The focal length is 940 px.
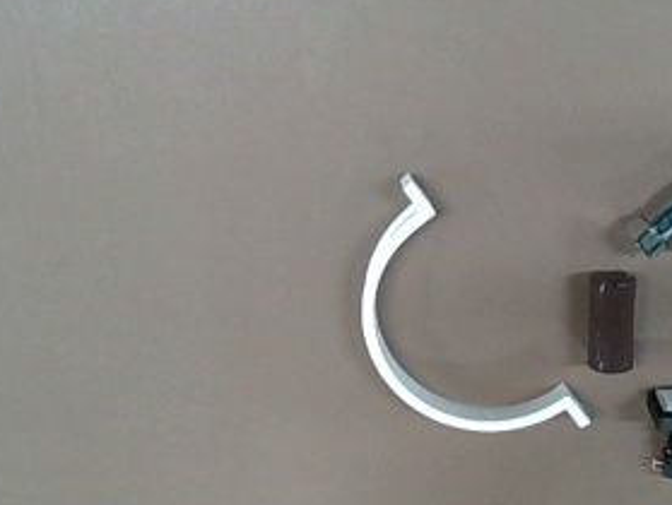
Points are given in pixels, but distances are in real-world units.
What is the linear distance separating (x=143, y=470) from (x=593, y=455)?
1.012ft

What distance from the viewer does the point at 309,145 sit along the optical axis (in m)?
0.589

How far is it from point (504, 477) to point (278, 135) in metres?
0.277

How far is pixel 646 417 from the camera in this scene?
61.4cm

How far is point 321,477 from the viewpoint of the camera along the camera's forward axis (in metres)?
0.644

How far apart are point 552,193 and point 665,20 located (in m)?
0.126

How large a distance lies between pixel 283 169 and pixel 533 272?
173 millimetres

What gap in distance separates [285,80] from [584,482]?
33.6 cm

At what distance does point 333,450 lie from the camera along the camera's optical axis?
63.9cm

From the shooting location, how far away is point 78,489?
0.661 metres

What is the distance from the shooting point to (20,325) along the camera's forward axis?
2.082ft

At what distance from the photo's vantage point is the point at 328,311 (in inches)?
24.19

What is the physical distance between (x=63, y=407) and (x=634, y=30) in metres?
0.446

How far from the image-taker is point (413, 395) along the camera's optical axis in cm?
60.6

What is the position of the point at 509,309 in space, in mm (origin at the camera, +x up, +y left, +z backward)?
(-37, -114, -604)

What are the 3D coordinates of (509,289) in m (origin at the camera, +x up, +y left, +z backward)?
(-0.024, -0.114, -0.601)

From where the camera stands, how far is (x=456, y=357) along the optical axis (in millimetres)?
615

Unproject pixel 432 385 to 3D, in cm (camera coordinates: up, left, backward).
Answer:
(-8.9, -6.5, -62.1)
